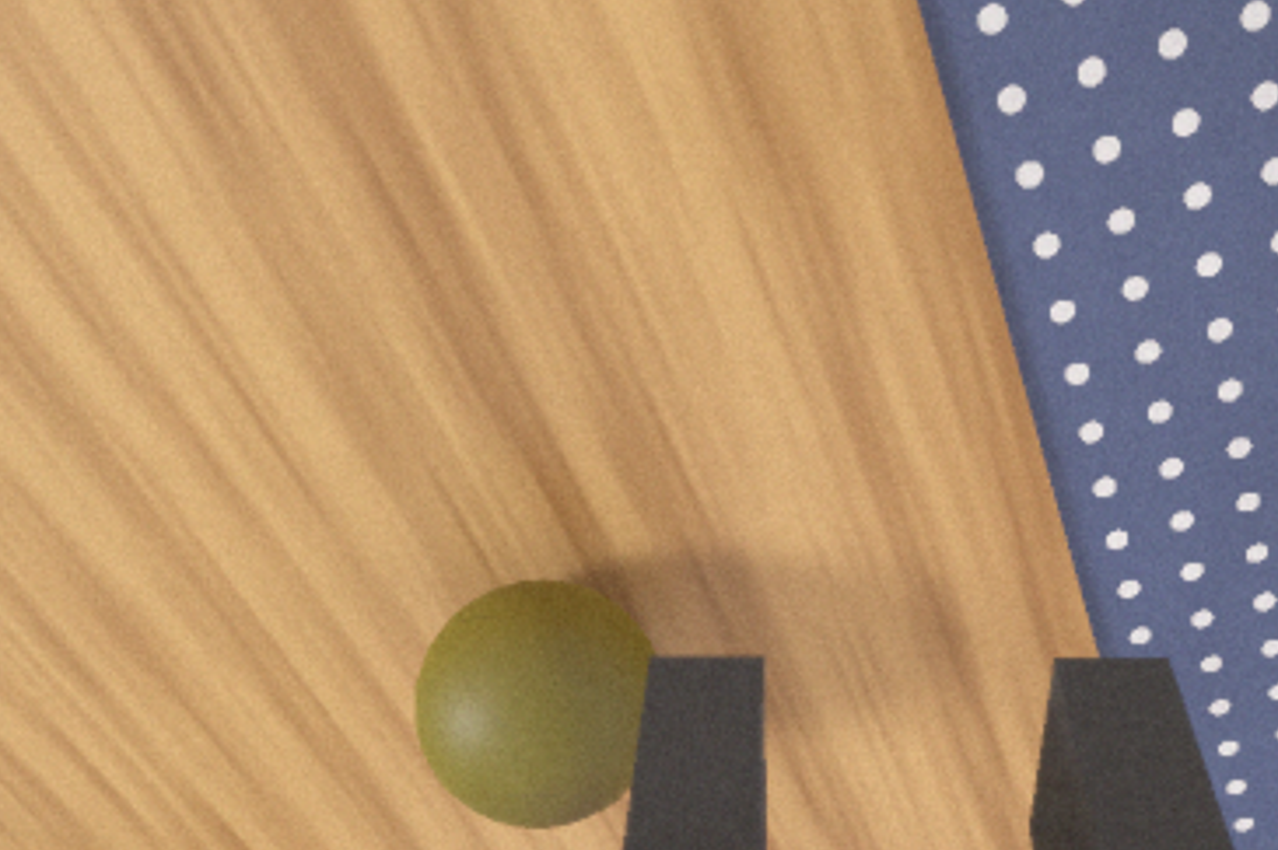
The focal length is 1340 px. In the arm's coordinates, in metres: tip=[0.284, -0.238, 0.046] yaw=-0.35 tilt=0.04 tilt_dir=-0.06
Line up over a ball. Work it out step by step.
Ball: at (533, 704)
Where the gripper would land: (838, 295)
Gap right in the image ≈ -0.049 m
Gap up in the image ≈ -0.052 m
Image right, in the arm's axes = (cos(yaw), sin(yaw)) = (cos(-0.35), sin(-0.35)) = (0.939, -0.343)
Image up, in the arm's axes = (-sin(yaw), cos(yaw)) = (0.343, 0.939)
Move = gap right × image right + gap up × image up = -0.049 × (0.939, -0.343) + (-0.052) × (0.343, 0.939) = (-0.064, -0.032) m
Goal = tip + move = (0.284, -0.238) + (-0.064, -0.032) = (0.220, -0.270) m
Distance to move = √((-0.064)² + (-0.032)²) = 0.072 m
Lined up before moving (within 0.02 m)? 0.072 ≥ 0.02, so no
